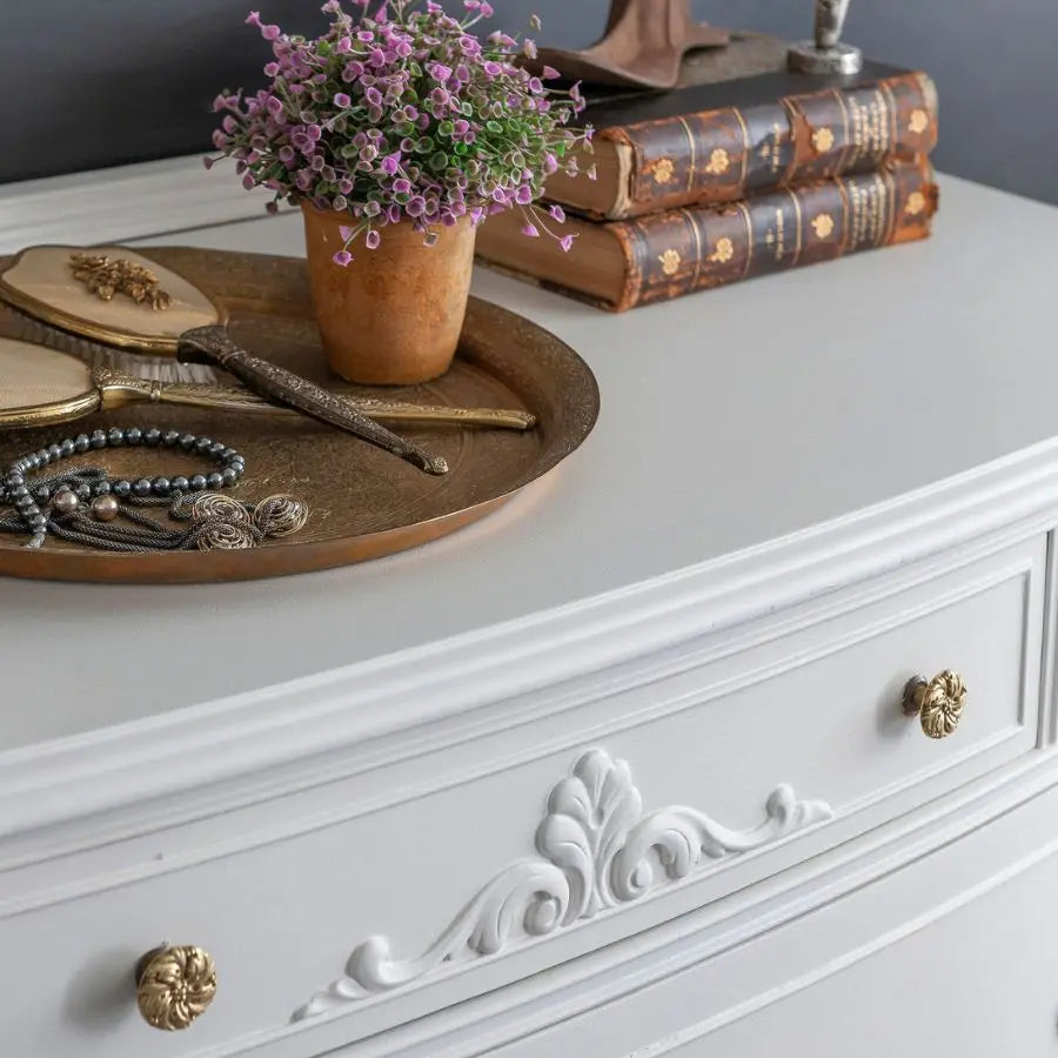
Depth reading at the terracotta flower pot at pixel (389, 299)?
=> 1.26 m
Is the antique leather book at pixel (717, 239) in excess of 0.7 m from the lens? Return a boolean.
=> True
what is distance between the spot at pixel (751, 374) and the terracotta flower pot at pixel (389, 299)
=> 0.21 m
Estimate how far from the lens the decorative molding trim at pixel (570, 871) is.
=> 1.15 m
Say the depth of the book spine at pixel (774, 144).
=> 1.44 m
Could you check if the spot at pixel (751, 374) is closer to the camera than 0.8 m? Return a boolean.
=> False
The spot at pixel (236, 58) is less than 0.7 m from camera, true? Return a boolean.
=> False
